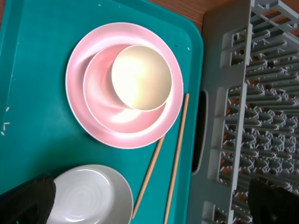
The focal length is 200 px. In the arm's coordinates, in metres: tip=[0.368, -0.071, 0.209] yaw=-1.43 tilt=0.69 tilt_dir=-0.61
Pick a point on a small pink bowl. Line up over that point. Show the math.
Small pink bowl: pixel (99, 93)
Spot straight below the gripper: (76, 139)
Gap right in the image ≈ 0.024 m
Gap up in the image ≈ 0.064 m
Image right, in the arm's axes = (cos(yaw), sin(yaw)) = (cos(-1.43), sin(-1.43)) = (0.140, -0.990)
Image up, in the arm's axes = (-sin(yaw), cos(yaw)) = (0.990, 0.140)
Move = gap right × image right + gap up × image up = 0.024 × (0.140, -0.990) + 0.064 × (0.990, 0.140) = (0.067, -0.015) m
New position = tip + move = (0.368, -0.071) + (0.067, -0.015) = (0.435, -0.086) m
Distance to move = √(0.067² + (-0.015)²) = 0.069 m
Lined up before moving (within 0.02 m)? 0.069 ≥ 0.02, so no
